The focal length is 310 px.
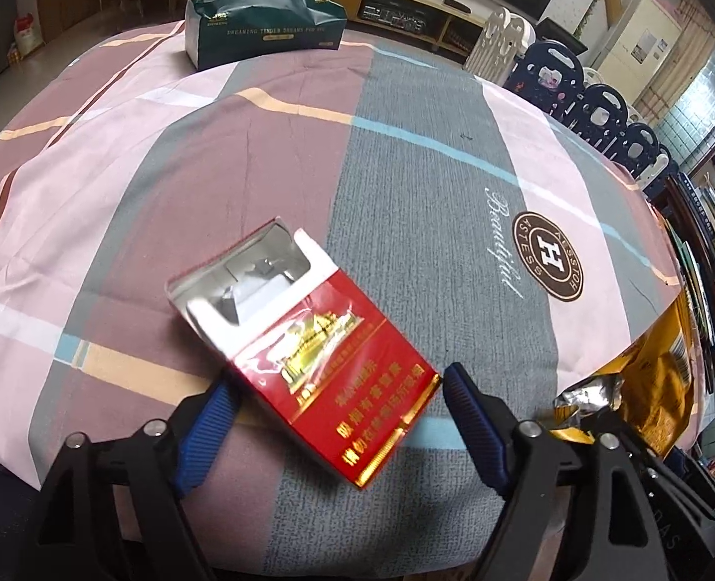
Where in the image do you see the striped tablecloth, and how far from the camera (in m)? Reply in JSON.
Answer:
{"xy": [403, 175], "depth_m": 0.196}

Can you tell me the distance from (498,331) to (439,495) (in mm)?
95

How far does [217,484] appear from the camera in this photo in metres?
0.095

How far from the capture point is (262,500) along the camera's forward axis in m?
0.097

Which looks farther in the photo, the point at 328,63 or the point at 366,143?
the point at 328,63

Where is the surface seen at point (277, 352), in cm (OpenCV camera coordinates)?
(-2.6, 2.0, 9.5)

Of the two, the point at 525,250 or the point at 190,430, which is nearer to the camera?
the point at 190,430

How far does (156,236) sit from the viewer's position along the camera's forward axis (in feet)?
0.436

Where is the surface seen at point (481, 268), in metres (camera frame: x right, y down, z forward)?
(0.076, -0.013, 0.178)

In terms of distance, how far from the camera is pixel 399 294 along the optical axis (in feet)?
0.508

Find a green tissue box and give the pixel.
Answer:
(261, 26)

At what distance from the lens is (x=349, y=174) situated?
0.184 metres

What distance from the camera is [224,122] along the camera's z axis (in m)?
0.176

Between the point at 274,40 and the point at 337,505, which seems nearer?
the point at 337,505

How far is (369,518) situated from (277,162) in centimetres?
19.7

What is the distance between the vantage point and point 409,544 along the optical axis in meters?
0.101

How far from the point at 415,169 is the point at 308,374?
16.6cm

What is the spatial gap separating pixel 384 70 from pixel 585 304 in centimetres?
30.0

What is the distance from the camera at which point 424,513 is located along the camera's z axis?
10.9 centimetres
